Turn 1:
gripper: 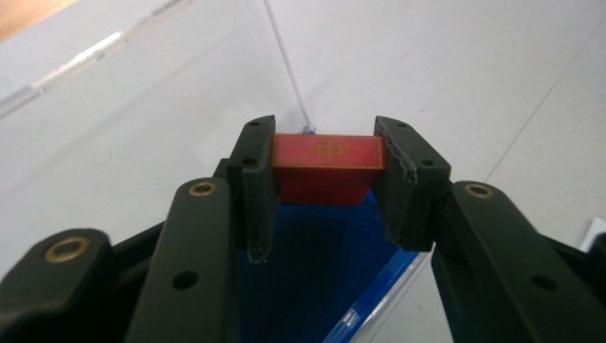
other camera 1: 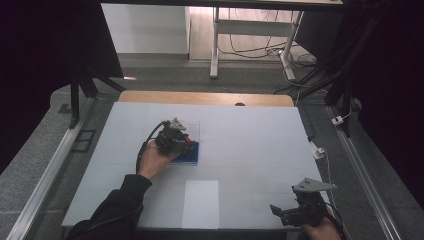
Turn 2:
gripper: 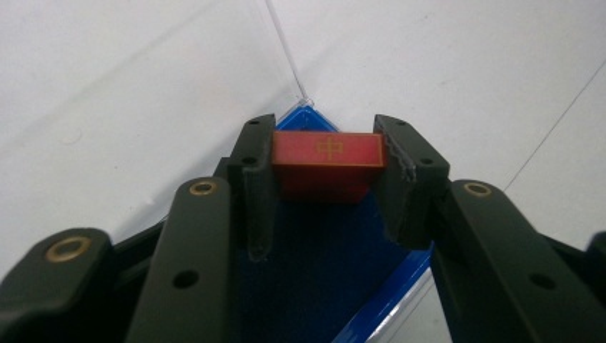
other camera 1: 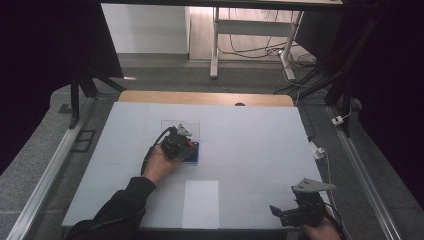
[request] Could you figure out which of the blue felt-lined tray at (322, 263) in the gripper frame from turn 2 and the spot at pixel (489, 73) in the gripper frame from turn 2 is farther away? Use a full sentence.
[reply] When the blue felt-lined tray at (322, 263) in the gripper frame from turn 2 and the spot at pixel (489, 73) in the gripper frame from turn 2 are compared by camera distance, the farther is the spot at pixel (489, 73) in the gripper frame from turn 2.
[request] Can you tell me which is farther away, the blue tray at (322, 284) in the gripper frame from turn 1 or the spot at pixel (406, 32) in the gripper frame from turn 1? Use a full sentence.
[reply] Measured from the camera, the farther of the blue tray at (322, 284) in the gripper frame from turn 1 and the spot at pixel (406, 32) in the gripper frame from turn 1 is the spot at pixel (406, 32) in the gripper frame from turn 1.
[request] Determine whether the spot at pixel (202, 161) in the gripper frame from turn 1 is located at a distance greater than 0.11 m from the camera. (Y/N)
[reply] Y.
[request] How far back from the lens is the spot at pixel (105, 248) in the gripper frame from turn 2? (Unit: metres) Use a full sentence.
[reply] Measured from the camera, the spot at pixel (105, 248) in the gripper frame from turn 2 is 0.061 m away.
